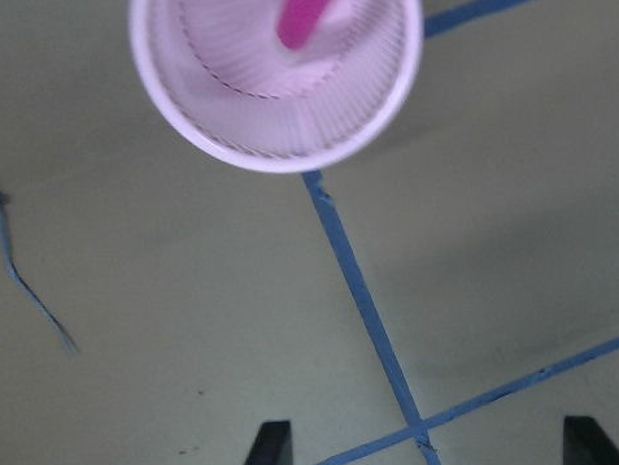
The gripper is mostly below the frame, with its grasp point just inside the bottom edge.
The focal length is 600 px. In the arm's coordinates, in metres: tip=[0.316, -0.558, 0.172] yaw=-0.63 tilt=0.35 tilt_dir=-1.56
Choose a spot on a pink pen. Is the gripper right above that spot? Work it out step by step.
Pink pen: at (306, 1)
Spot straight below the gripper: (330, 209)
Error right in the picture: about -0.013 m
Error up in the picture: about 0.108 m
Picture right, in the arm's axes = (cos(yaw), sin(yaw)) = (cos(-0.63), sin(-0.63)) = (0.808, -0.589)
Picture up, in the arm's axes = (-sin(yaw), cos(yaw)) = (0.589, 0.808)
Move = error right * picture right + error up * picture up = -0.013 * (0.808, -0.589) + 0.108 * (0.589, 0.808) = (0.053, 0.095) m
New position = tip + move = (0.316, -0.558) + (0.053, 0.095) = (0.369, -0.463) m
Distance to move = sqrt(0.053^2 + 0.095^2) = 0.109 m
Lined up (within 0.02 m)? 0.109 >= 0.02, so no
